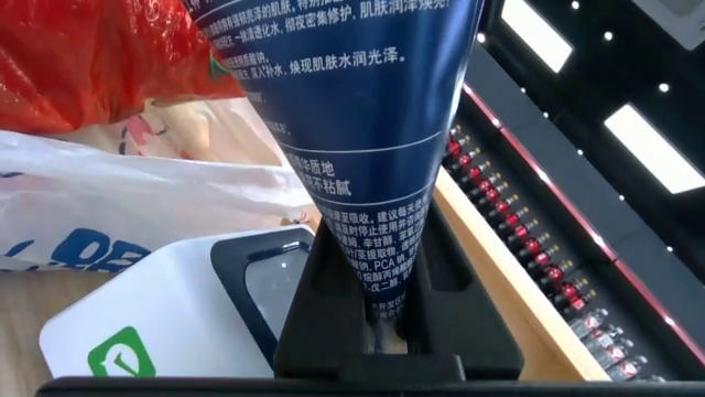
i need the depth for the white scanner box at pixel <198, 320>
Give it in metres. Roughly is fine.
0.11 metres or so.
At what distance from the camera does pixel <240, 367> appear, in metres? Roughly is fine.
Close to 0.11 metres.
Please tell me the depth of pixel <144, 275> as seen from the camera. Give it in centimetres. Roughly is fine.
Close to 11 centimetres.
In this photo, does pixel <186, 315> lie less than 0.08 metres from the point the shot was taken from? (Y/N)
N.
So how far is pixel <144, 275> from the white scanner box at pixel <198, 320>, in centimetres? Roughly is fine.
2 centimetres
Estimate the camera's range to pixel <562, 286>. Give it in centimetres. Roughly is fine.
Roughly 233 centimetres.
